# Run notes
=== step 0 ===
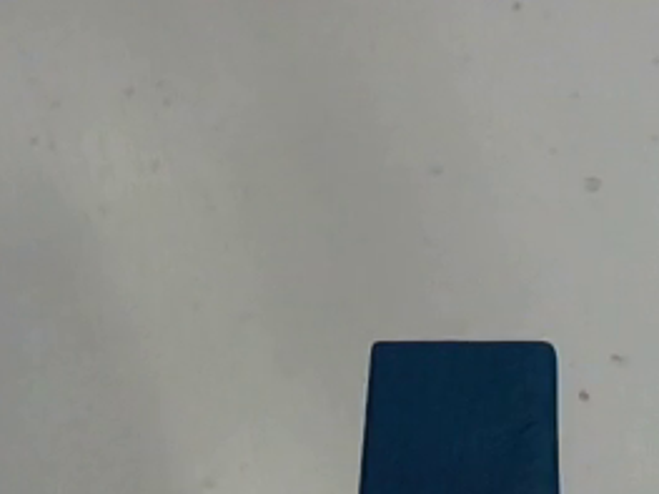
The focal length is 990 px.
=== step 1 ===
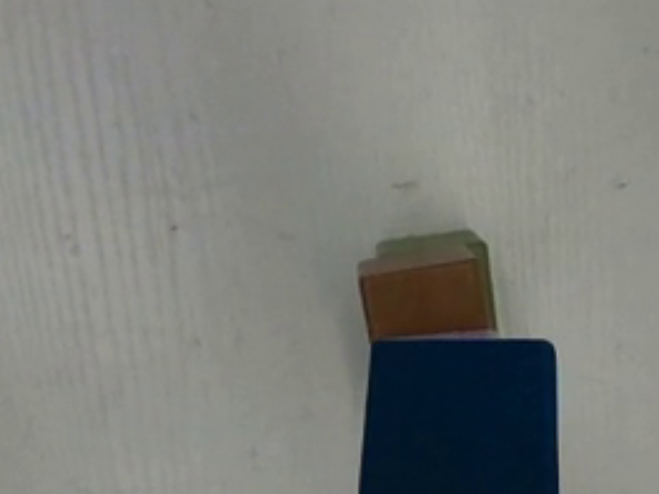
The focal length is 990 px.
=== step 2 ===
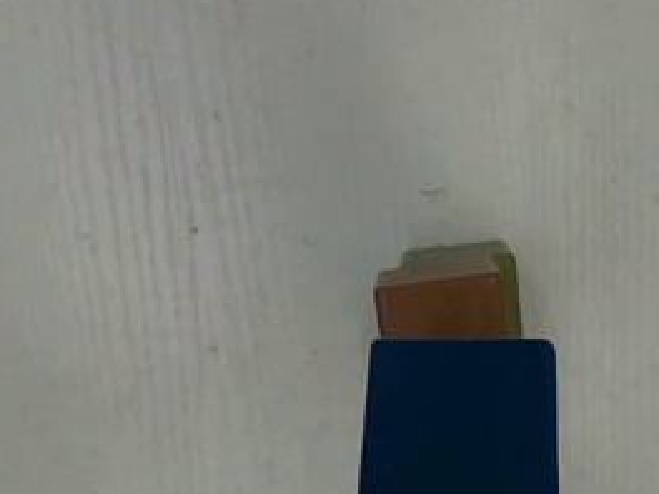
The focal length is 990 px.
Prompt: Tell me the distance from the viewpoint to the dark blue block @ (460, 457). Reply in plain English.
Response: Its depth is about 133 millimeters.

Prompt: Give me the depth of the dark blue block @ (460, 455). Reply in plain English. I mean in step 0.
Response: About 133 millimeters from the camera.

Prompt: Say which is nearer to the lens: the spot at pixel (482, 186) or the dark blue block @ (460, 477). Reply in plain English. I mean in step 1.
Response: It's the dark blue block @ (460, 477).

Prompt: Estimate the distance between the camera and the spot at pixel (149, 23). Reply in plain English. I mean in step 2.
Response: 282 millimeters from the camera.

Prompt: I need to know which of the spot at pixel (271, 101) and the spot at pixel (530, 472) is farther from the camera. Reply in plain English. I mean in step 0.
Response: I'd go with the spot at pixel (271, 101).

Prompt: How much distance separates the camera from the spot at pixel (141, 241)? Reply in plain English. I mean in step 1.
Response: 299 millimeters, roughly.

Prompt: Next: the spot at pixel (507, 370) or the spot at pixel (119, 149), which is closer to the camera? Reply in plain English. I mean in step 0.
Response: It's the spot at pixel (507, 370).

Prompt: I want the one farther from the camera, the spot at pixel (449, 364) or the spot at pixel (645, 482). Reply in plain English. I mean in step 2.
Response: That's the spot at pixel (645, 482).

